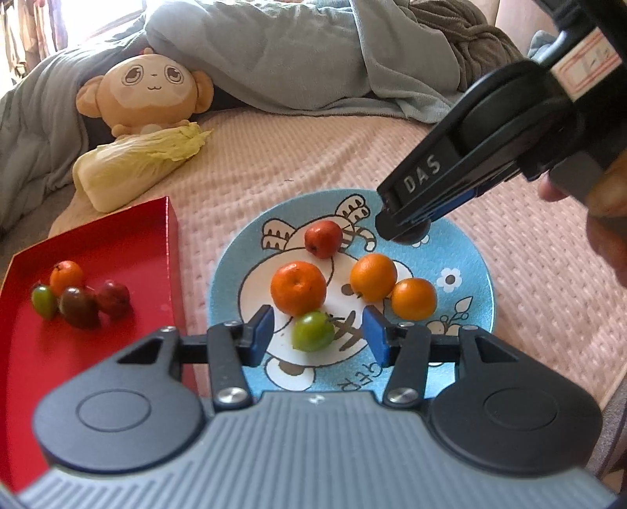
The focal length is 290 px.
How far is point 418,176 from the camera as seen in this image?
0.314 feet

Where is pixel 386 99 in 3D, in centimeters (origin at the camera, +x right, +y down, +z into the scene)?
(11.8, -24.4, 45.0)

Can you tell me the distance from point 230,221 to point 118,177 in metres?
0.166

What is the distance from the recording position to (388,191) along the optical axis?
0.112 meters

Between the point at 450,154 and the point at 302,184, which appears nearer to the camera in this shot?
the point at 450,154

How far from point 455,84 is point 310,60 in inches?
11.27

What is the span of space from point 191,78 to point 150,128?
121 mm

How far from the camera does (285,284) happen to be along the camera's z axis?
19.1cm

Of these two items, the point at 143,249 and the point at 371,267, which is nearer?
the point at 371,267

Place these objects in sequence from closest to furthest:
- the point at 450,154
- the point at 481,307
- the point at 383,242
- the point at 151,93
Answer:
the point at 450,154 → the point at 481,307 → the point at 383,242 → the point at 151,93

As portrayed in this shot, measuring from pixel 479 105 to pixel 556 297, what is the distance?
227mm

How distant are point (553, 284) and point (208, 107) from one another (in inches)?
21.55

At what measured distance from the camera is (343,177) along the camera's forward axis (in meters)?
0.320

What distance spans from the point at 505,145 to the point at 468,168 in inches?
0.55

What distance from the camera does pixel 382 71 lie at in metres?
0.411

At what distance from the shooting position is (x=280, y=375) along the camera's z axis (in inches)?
6.69

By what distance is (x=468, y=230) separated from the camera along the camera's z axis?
253 millimetres

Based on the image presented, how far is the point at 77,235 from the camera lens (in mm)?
240

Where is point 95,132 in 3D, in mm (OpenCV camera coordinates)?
(-401, -196, 384)

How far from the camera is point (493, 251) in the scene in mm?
233

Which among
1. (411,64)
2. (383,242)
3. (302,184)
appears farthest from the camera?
(411,64)

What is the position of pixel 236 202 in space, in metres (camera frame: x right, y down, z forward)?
(-0.084, -0.041, 0.294)

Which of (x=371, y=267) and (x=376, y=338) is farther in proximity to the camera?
(x=371, y=267)
